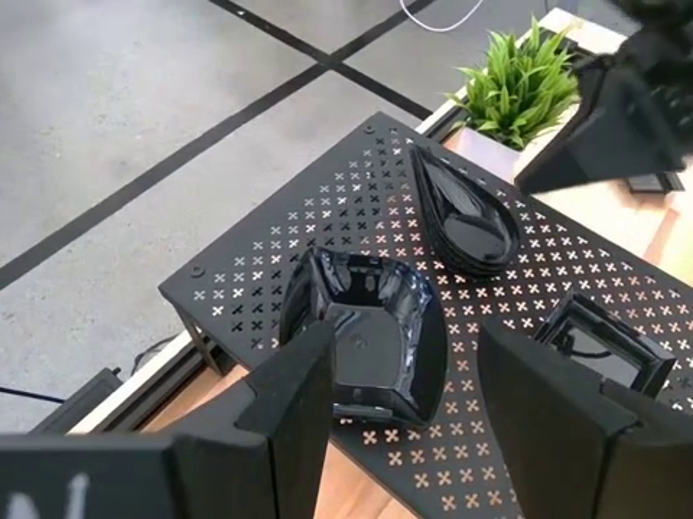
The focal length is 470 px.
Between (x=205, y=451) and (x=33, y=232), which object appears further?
(x=33, y=232)

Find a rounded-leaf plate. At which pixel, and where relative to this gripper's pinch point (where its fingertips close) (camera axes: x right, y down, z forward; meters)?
(367,335), offset (-0.004, 0.021, 0.143)

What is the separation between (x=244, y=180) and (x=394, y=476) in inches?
58.79

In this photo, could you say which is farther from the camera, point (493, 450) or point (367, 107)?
point (367, 107)

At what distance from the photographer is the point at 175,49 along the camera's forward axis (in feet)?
6.727

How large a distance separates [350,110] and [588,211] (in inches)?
57.94

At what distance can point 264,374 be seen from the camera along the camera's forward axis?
0.078 meters

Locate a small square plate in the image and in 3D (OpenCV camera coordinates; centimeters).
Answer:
(601, 346), at (13.8, 4.7, 24.5)

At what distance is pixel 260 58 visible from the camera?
2.025m

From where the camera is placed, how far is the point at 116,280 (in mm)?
1395

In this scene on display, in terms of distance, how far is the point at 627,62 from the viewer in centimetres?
24.5

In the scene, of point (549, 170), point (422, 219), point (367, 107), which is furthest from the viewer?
point (367, 107)

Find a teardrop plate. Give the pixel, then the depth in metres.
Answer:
(465, 216), 0.282 metres

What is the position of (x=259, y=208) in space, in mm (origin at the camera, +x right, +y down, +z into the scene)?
(-58, -34, 317)

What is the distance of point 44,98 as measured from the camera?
1845 mm

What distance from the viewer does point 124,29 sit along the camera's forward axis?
2123 mm

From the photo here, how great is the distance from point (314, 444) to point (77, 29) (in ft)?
8.436

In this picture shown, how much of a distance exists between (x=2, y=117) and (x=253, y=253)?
1.991 metres

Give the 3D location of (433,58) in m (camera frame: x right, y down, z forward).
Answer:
(0.389, -0.895, 2.063)

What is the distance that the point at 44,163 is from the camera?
5.428 feet
